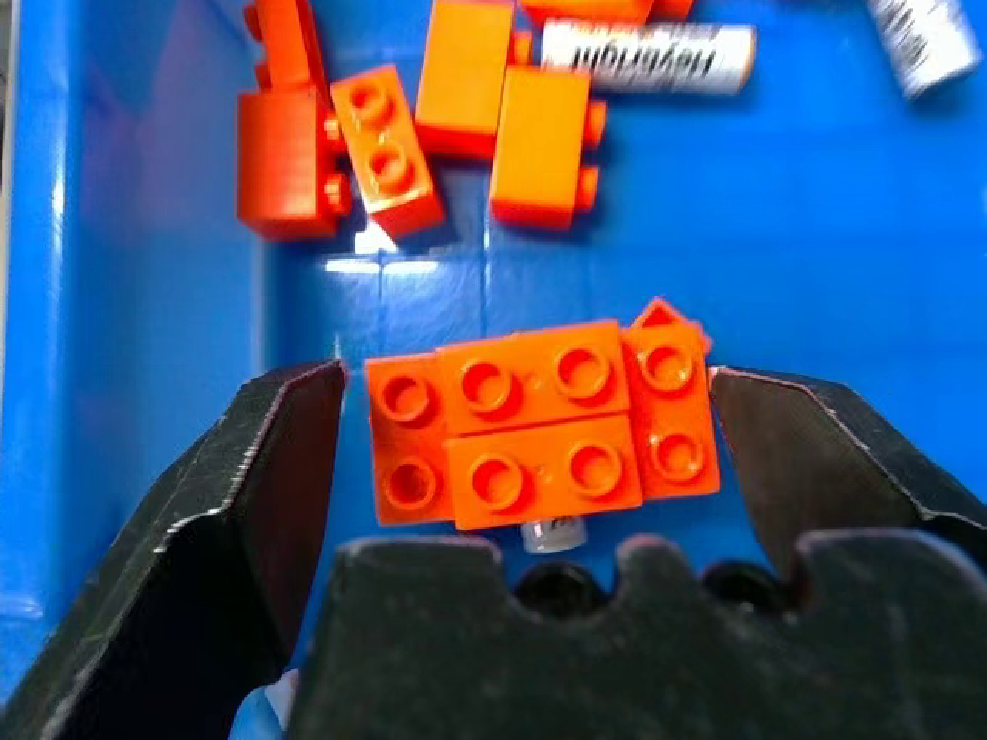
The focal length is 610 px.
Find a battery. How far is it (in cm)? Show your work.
Pixel: (554, 534)
Edges: (523, 541), (586, 531)
Size in pixels = √((586 - 523)² + (541 - 531)²) = 64 px
True size ≈ 1.4 cm
Distance = focal length × true size / size in pixels = 610 × 1.4 / 64 = 13.3 cm
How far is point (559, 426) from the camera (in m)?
0.107
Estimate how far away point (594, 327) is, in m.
0.108
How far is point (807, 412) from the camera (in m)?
0.077
